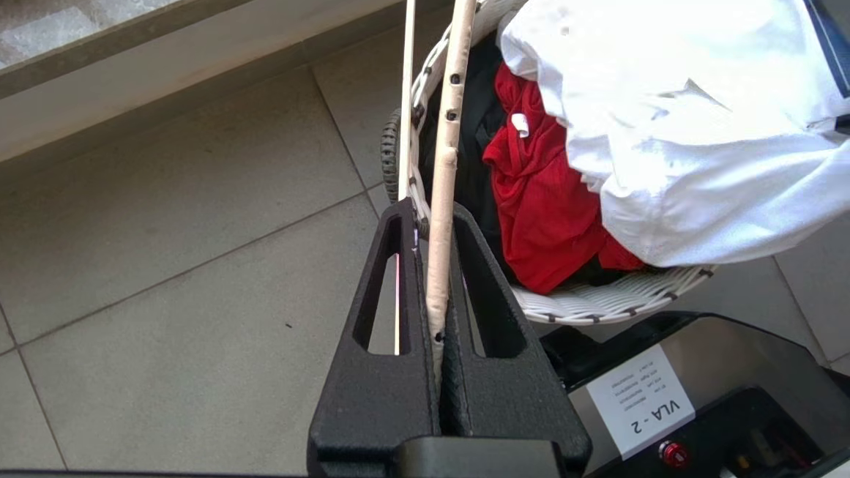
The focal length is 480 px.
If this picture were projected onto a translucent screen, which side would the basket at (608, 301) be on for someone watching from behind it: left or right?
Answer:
left
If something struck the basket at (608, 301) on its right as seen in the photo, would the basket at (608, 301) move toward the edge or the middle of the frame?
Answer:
the middle
